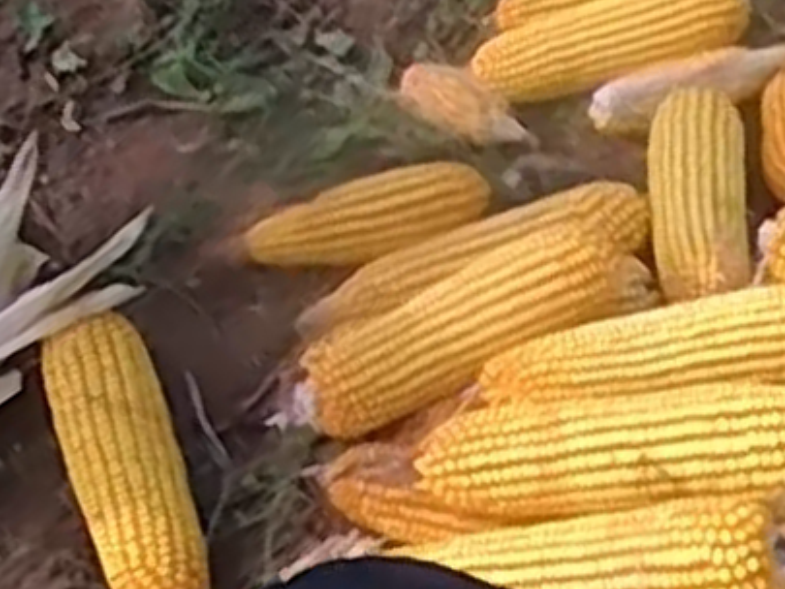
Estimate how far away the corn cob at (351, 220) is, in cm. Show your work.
Endpoints: (251, 260), (480, 173)
Actual size ≈ 15.8 cm
Apparent size = √((480 - 251)² + (260 - 173)²) = 245 px
Focal length ≈ 1390 px
Depth = focal length · actual size / apparent size = 1390 · 15.8 / 245 = 89.6 cm
